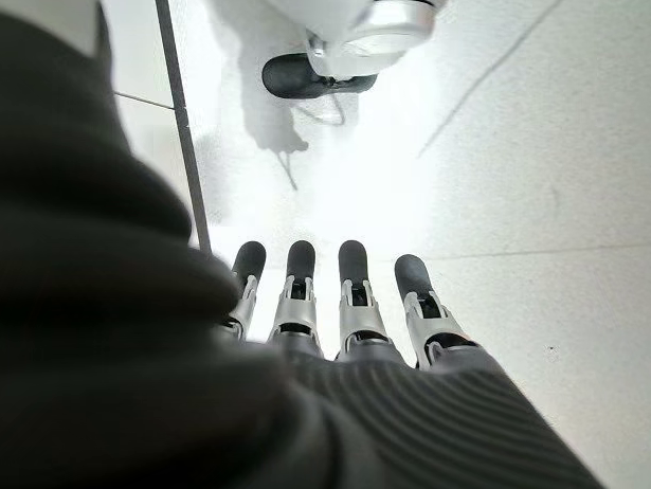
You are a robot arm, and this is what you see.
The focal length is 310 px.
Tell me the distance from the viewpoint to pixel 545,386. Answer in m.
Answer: 0.658 m.
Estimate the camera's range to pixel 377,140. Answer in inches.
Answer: 21.0 in.
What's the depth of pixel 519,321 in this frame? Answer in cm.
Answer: 62.0 cm.
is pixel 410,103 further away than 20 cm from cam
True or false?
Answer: True.
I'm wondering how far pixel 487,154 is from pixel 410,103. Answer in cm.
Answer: 15.0 cm.
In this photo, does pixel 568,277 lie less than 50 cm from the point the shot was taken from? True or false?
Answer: False.
